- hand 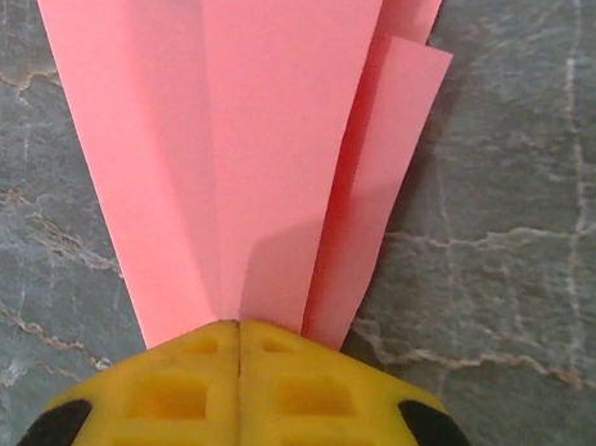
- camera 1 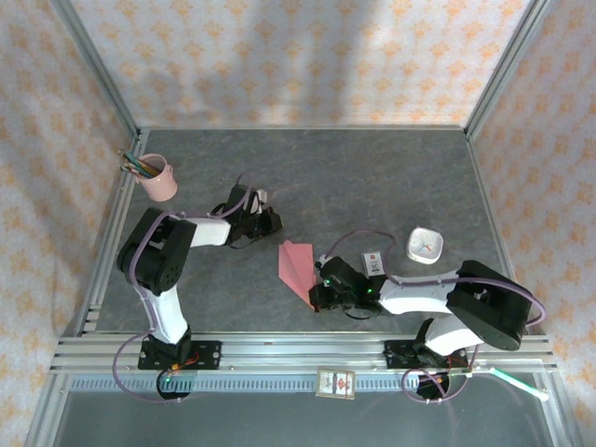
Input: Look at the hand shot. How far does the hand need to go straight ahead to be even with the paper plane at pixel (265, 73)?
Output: Close to 18 mm.
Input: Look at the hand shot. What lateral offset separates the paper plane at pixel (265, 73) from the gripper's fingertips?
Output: 3 mm right or so.
